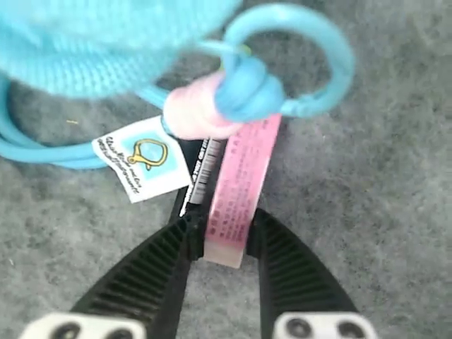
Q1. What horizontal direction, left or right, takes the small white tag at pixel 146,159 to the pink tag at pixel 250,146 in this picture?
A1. right

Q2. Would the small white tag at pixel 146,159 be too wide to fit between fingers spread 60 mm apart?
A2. No.

